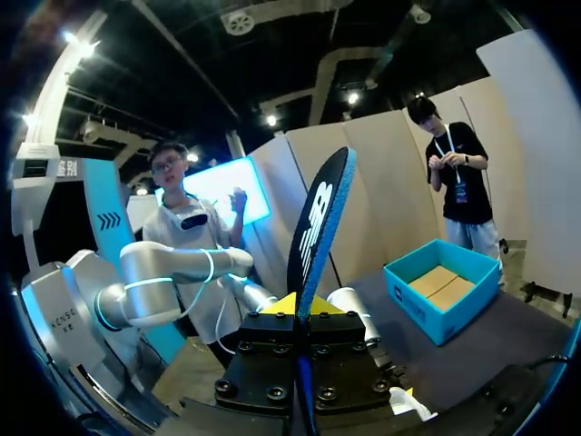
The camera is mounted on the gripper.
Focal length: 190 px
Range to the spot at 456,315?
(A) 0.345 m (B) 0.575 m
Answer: A
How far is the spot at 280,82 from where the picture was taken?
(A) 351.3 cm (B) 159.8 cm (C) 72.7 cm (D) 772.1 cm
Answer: A
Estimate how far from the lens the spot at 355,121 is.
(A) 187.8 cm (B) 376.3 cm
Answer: A
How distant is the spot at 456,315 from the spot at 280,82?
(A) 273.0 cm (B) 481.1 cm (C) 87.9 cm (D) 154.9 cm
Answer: B
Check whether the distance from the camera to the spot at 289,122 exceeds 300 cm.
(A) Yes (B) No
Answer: A
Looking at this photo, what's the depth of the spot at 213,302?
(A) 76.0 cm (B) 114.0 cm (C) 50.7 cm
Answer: A
